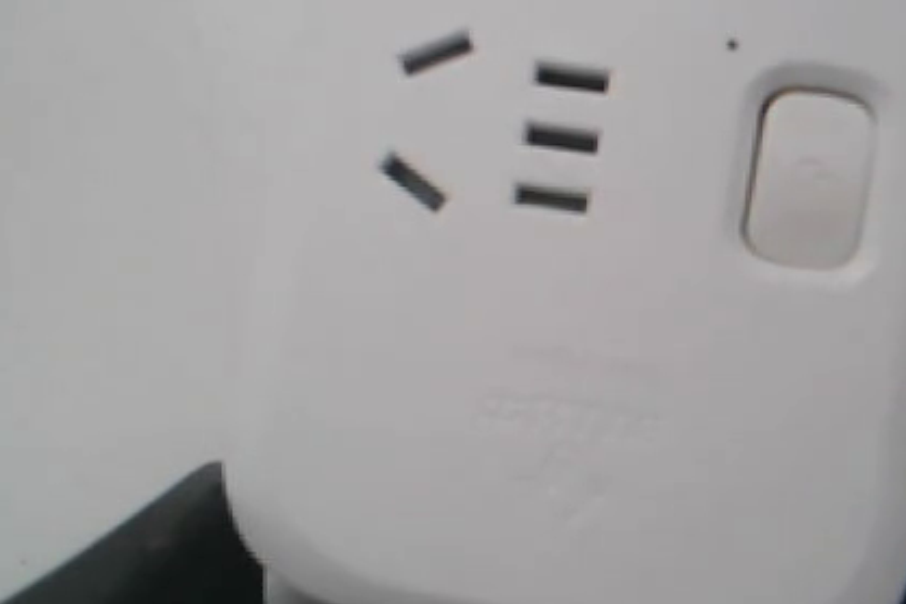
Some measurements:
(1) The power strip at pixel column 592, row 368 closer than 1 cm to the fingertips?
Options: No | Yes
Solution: No
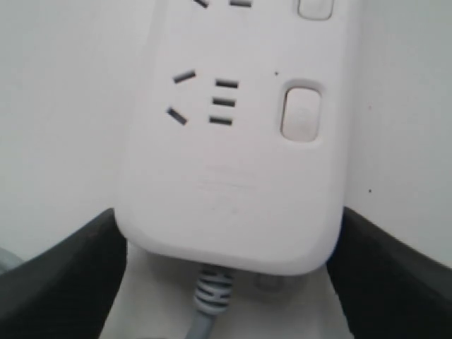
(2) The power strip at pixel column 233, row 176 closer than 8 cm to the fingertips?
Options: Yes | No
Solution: Yes
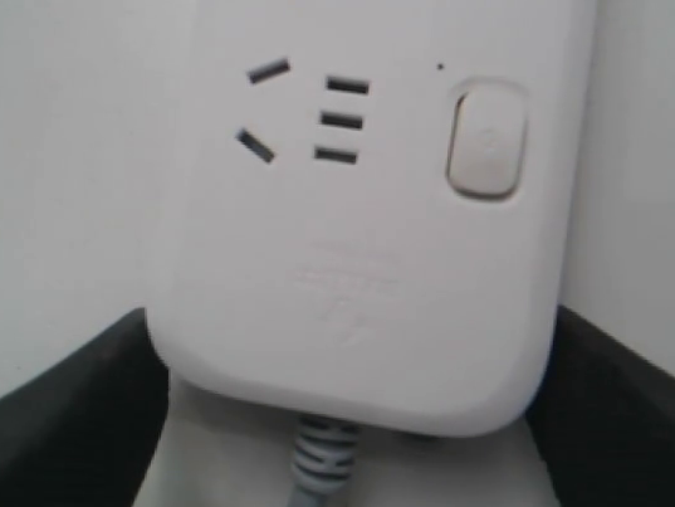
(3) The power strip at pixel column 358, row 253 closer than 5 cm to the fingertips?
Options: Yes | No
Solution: Yes
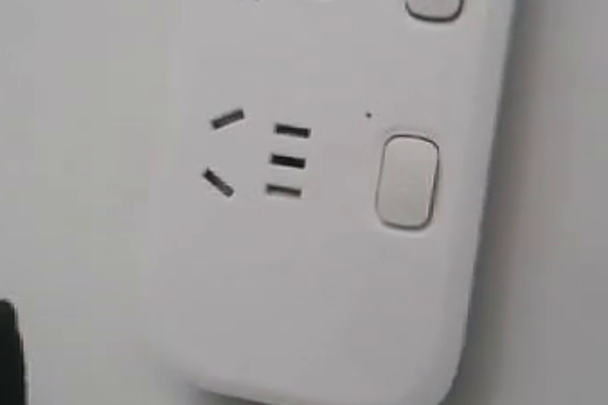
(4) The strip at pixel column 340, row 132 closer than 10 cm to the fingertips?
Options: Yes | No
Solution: Yes
